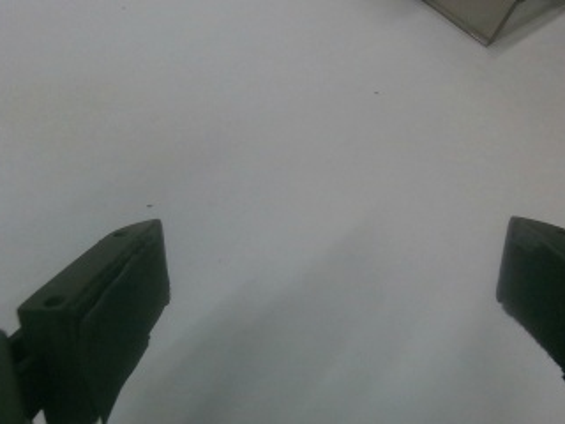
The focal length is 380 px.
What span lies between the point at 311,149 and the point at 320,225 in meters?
0.041

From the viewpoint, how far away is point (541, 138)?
0.197m

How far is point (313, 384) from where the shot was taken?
0.122 meters

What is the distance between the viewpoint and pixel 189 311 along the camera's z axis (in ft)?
0.431

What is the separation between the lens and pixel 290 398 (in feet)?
0.391

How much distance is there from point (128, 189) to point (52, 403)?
10.5 cm

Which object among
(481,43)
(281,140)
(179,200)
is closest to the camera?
(179,200)

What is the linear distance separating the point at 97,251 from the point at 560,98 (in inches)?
10.11

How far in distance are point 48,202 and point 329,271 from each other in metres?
0.111

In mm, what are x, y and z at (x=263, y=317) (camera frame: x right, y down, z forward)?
(-6, 36, 133)

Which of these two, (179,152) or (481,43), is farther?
(481,43)

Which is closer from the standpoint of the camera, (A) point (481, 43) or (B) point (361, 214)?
(B) point (361, 214)

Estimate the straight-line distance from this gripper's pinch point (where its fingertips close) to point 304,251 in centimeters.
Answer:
3.7

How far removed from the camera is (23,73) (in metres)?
0.187

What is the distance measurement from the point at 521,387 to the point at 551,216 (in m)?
0.082

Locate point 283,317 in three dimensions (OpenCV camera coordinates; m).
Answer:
(0.000, 0.037, 0.133)

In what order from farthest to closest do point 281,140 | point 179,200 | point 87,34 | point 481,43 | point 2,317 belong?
point 481,43 > point 87,34 > point 281,140 > point 179,200 > point 2,317

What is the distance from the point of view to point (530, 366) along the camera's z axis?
0.429 ft

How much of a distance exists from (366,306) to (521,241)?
0.066 metres

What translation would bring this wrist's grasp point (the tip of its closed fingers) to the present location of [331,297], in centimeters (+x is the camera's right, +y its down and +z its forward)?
(0.4, 2.5, 2.7)

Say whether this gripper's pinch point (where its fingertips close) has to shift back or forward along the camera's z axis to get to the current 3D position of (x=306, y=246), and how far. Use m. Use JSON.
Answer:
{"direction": "forward", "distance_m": 0.037}

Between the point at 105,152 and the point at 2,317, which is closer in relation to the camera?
the point at 2,317

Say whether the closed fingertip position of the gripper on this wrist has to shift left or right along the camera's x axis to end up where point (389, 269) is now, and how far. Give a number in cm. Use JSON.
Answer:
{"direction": "right", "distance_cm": 2.8}

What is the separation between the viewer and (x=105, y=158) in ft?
0.536

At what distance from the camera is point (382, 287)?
14.3 centimetres

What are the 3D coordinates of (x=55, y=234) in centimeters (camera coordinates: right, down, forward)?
(-8.4, 0.8, 14.3)

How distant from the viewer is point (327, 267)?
5.71 inches
